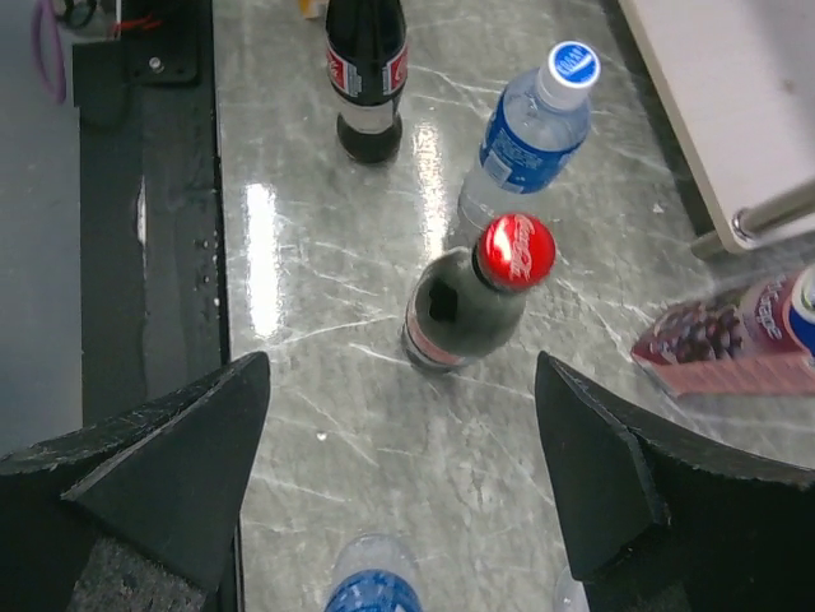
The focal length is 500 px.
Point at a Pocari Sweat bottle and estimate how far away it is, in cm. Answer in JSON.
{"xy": [539, 124], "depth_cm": 30.7}
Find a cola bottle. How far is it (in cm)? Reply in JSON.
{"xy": [363, 28], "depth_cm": 31.5}
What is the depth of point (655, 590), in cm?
7.5
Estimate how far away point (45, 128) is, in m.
0.459
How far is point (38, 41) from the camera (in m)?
0.474
